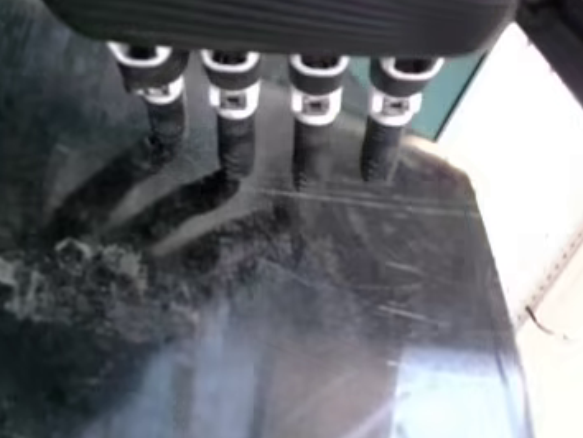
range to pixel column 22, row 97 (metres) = 0.200
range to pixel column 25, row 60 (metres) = 0.210
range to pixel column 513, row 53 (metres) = 0.799
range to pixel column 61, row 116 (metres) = 0.204
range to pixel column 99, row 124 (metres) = 0.208
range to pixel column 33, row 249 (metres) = 0.167
